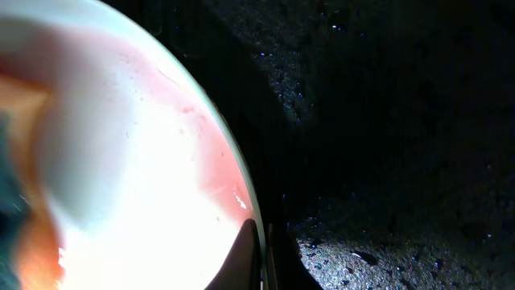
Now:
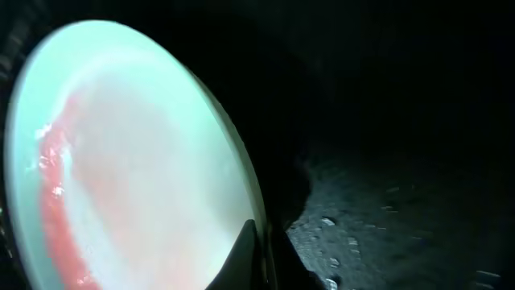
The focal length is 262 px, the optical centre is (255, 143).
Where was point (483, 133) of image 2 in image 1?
out of view
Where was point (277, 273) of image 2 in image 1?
on the gripper
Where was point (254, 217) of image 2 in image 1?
on the gripper
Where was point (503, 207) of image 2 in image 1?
out of view
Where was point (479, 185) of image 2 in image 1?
out of view
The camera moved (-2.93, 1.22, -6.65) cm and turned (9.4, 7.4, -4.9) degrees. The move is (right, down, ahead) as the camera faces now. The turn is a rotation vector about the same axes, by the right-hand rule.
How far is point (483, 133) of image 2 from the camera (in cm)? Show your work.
Match in image 1: out of view, so can't triangulate
Depth by eye ≈ 13.4 cm
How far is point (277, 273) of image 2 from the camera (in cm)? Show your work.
Match in image 1: it moves with the camera, so can't triangulate
Depth by eye ≈ 5.9 cm
